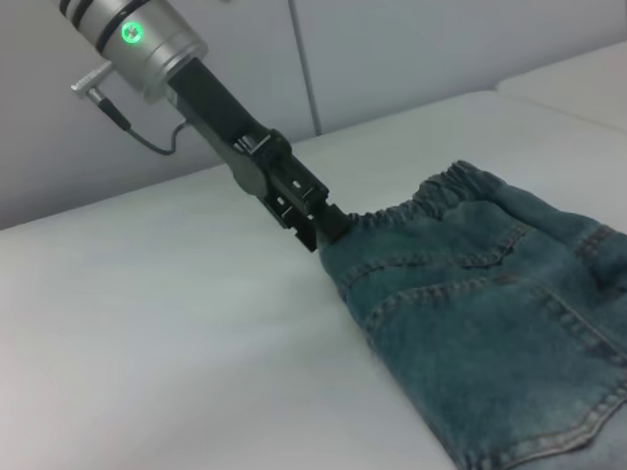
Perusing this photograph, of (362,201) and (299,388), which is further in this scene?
(362,201)

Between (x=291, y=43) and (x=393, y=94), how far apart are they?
5.19 inches

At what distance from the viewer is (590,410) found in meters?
0.396

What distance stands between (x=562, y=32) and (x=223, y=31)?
38.3 centimetres

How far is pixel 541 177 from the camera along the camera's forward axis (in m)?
0.656

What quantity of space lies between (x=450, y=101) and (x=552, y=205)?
0.985 feet

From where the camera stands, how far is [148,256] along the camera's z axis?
26.67 inches

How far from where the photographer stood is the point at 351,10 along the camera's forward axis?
0.829m

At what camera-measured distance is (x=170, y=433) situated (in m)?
0.458

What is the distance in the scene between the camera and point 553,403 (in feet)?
1.318

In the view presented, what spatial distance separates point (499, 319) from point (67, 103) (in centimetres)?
50.8

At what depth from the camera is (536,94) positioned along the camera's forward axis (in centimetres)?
84.2

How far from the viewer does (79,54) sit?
77.1cm

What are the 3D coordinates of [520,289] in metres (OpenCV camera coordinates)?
(0.123, 0.032, 0.491)

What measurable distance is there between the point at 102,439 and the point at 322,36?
0.503 m

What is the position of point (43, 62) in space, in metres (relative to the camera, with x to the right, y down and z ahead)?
(-0.260, -0.166, 0.769)

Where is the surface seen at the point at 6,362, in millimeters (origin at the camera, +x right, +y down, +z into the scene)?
(-214, 89, 564)

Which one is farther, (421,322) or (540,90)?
(540,90)

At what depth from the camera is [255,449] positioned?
43.1 centimetres

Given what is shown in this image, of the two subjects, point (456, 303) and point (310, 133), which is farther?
point (310, 133)

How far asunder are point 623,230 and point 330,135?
1.232ft
